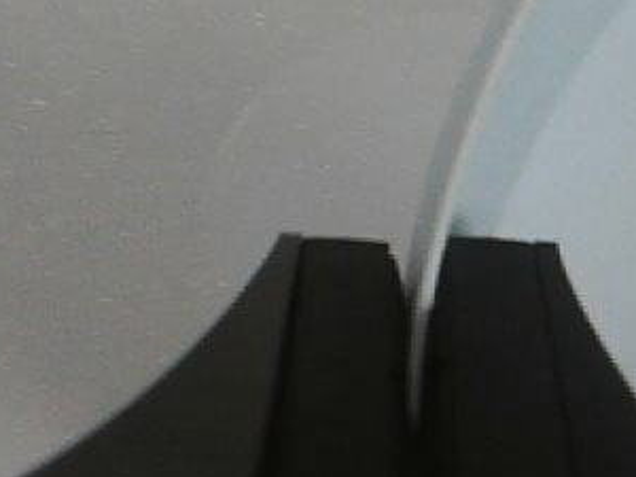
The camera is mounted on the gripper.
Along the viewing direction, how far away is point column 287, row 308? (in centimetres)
approximately 10.1 centimetres
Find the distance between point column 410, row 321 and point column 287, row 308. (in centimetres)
approximately 1.3 centimetres
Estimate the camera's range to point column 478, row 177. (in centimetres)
approximately 13.0 centimetres
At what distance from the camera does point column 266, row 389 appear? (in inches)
approximately 3.5 inches
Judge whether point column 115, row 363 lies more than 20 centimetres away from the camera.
yes
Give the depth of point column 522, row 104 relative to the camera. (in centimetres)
approximately 12.9 centimetres
